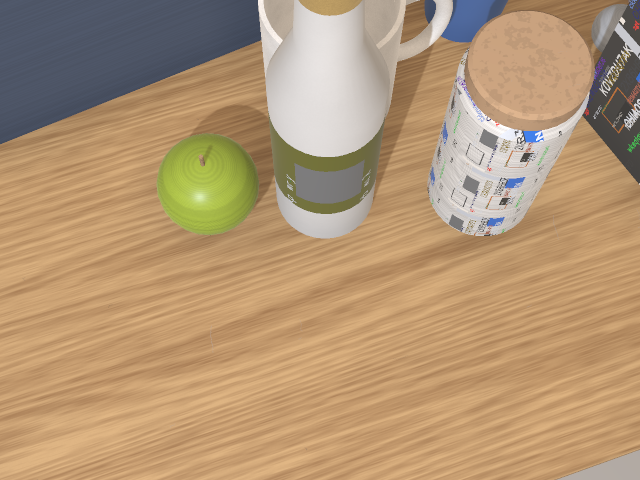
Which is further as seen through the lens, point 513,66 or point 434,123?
point 434,123

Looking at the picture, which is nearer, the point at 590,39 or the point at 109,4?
the point at 109,4

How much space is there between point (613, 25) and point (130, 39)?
29.9 cm

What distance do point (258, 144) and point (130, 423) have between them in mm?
189

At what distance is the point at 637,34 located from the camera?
19.70 inches

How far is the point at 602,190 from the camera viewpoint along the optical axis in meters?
0.578

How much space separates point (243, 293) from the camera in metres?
0.553

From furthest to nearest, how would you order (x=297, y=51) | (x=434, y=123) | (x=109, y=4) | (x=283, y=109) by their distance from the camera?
(x=434, y=123) > (x=109, y=4) > (x=283, y=109) > (x=297, y=51)

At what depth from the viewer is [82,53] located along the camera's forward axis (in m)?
0.542

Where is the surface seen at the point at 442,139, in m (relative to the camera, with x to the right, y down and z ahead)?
(0.067, -0.055, 0.505)

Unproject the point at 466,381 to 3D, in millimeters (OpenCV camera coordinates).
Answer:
(85, 82, 536)

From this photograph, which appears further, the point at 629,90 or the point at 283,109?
the point at 629,90

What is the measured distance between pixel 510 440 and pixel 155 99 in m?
0.305

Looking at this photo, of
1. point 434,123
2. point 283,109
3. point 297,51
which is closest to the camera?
point 297,51

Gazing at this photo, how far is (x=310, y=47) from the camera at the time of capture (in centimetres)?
39.6

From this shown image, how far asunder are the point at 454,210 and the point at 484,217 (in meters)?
0.019

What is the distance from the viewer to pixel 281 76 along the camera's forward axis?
0.426 metres

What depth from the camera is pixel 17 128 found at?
0.580m

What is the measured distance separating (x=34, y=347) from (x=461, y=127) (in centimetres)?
27.6

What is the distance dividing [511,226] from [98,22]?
268 mm

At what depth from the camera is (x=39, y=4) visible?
489 millimetres

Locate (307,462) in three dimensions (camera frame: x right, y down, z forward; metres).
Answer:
(-0.007, 0.124, 0.519)

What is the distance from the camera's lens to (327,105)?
0.422 m
